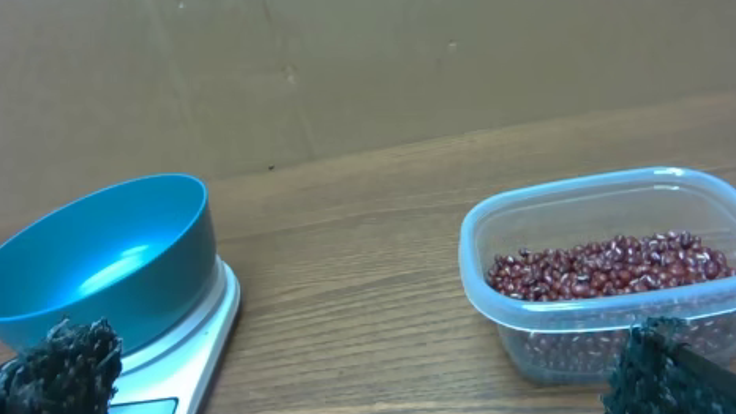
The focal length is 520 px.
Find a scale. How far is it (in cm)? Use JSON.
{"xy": [166, 373], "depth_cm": 33.7}
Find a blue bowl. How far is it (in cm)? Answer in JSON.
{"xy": [111, 259], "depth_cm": 43.2}
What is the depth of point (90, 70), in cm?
62.0
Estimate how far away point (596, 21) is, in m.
0.541
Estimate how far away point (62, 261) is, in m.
0.412
